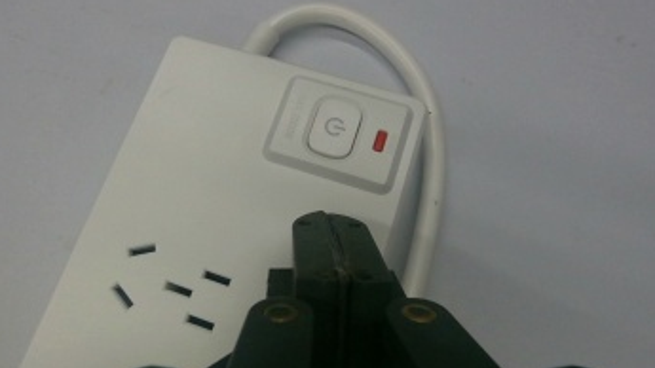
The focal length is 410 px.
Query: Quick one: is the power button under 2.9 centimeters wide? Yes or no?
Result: Yes.
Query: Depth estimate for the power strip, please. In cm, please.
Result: Maybe 12.2 centimeters.
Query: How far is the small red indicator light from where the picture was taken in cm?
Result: About 11.9 centimeters.
